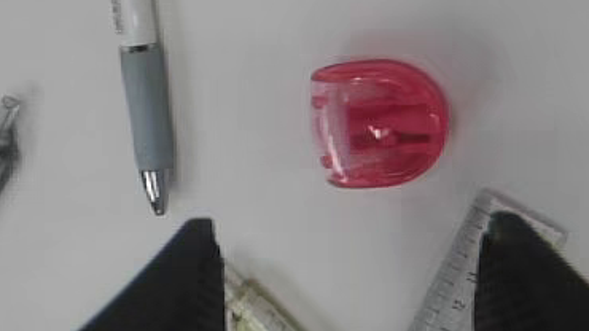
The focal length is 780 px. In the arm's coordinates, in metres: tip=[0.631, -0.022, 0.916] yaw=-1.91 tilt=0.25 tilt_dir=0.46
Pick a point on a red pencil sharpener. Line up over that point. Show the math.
Red pencil sharpener: pixel (379, 112)
Spot straight below the gripper: (406, 71)
Gap right in the picture: about -0.007 m
Gap up in the picture: about -0.012 m
Picture right, in the arm's axes = (cos(yaw), sin(yaw)) = (cos(-1.91), sin(-1.91)) = (-0.333, -0.943)
Picture up, in the arm's axes = (-sin(yaw), cos(yaw)) = (0.943, -0.333)
Move = gap right * picture right + gap up * picture up = -0.007 * (-0.333, -0.943) + (-0.012) * (0.943, -0.333) = (-0.009, 0.011) m
Target = tip + move = (0.631, -0.022) + (-0.009, 0.011) = (0.622, -0.011) m
Length of the move = sqrt((-0.009)^2 + 0.011^2) = 0.014 m
Lined up before moving (within 0.02 m)? 0.014 < 0.02, so yes
